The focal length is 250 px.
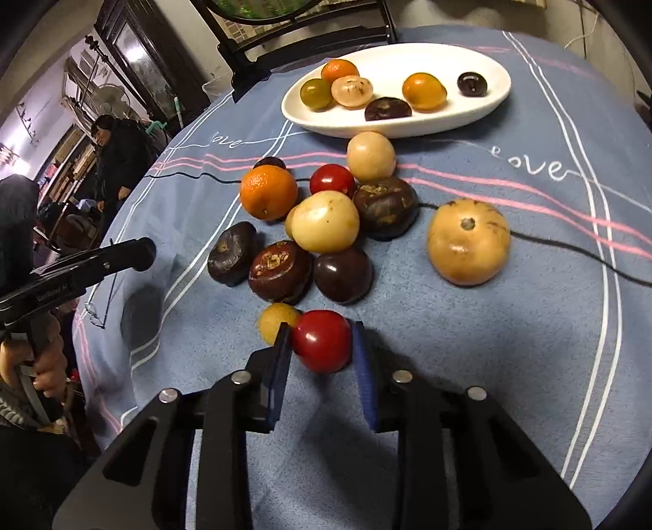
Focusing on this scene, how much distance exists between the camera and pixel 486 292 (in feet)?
0.362

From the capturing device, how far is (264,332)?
0.437ft

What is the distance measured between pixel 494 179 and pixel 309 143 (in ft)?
0.581

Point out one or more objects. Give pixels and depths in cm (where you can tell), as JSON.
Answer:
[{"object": "red tomato", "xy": [322, 341], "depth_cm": 11.2}, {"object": "small yellow fruit", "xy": [275, 320]}, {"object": "large yellow fruit", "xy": [469, 241], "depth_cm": 10.1}]

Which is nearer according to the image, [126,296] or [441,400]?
[441,400]

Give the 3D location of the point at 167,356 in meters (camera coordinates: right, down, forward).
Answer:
(-0.128, 0.074, 0.167)

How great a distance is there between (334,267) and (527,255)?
0.112m

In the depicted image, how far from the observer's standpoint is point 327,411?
0.368ft

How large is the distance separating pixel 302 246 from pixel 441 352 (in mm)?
92

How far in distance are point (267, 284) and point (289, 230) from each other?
39 mm

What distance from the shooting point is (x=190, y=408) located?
66 millimetres

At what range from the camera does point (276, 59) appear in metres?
0.392

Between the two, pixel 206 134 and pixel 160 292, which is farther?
pixel 206 134

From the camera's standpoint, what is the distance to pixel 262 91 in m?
0.384

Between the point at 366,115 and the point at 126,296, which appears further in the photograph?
the point at 126,296

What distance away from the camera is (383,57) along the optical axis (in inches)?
10.10

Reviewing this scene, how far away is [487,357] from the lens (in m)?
0.095

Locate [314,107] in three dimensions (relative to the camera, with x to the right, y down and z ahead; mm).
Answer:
(-9, -177, 239)
